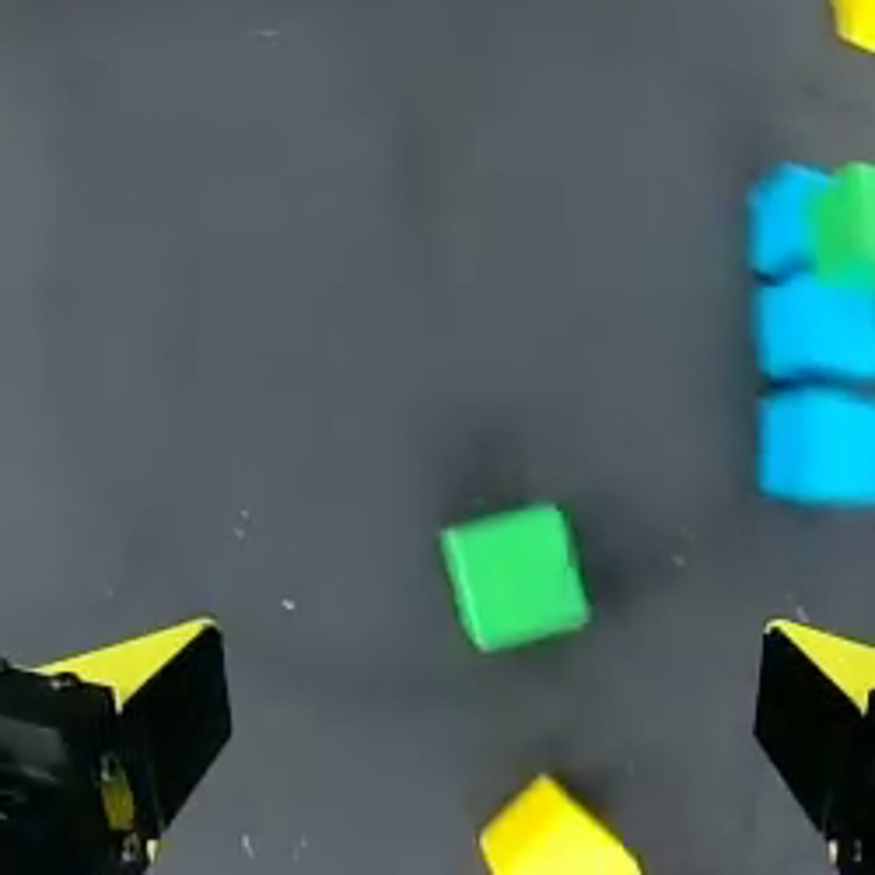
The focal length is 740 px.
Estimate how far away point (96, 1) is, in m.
0.22
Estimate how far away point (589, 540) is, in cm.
21.7
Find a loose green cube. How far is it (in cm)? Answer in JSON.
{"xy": [509, 575], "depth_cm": 18.1}
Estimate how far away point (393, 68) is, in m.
0.23
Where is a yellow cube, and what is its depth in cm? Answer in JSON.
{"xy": [558, 848], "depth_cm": 16.7}
